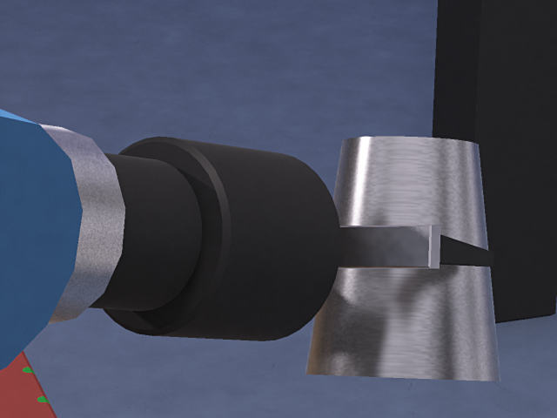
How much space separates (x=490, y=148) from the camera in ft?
8.177

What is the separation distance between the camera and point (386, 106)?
3.141 m

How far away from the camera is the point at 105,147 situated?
3005 millimetres

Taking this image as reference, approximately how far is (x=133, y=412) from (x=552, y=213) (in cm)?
49.2

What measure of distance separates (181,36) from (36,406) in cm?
230.2

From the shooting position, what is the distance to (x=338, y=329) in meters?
0.860

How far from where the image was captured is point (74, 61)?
3274mm

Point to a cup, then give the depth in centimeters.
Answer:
(409, 302), 85.1 centimeters

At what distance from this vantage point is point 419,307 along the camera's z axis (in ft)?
2.792

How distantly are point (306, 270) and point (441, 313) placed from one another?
80mm

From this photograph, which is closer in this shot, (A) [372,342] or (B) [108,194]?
(B) [108,194]

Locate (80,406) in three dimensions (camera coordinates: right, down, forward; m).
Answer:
(-0.195, 0.194, 2.409)

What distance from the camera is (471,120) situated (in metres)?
2.484

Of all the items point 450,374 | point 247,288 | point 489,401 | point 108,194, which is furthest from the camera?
point 489,401

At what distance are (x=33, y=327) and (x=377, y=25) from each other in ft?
9.028

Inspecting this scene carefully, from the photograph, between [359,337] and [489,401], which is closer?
[359,337]

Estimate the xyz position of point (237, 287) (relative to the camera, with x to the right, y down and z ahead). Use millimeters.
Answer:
(-13, 25, 767)

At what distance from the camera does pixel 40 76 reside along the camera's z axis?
126.86 inches
